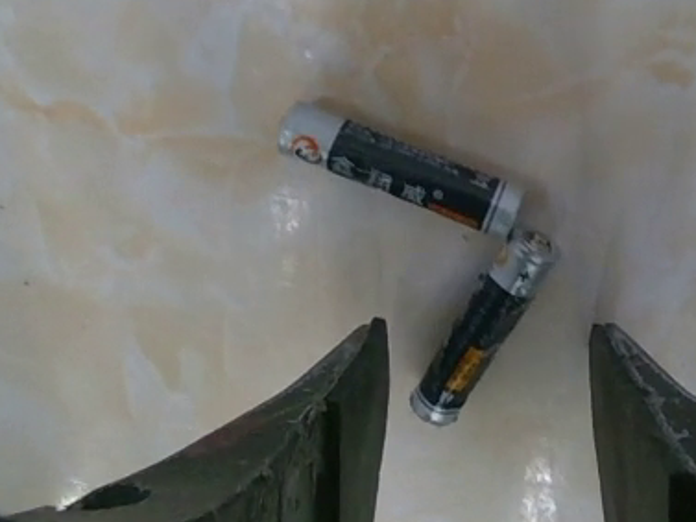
Query: depth from camera for point x=8, y=150
Result: About 17.0 cm.
Query: Can you tell how far point x=226, y=6 is from the camera?
Result: About 14.2 cm.
Query: In this picture, how far from the camera is point x=503, y=209?
Result: About 13.3 cm.
Query: What is the depth value of point x=405, y=384?
Result: About 16.3 cm.
Query: Would point x=67, y=71 be more than 20 cm from the camera in this shot? Return a boolean.
Result: False
Query: Find out if point x=215, y=404 is farther than 40 cm from the camera
Return a boolean.
Result: False
Query: From the camera's point of view, is point x=499, y=61 more than 32 cm away? Return a boolean.
Result: False
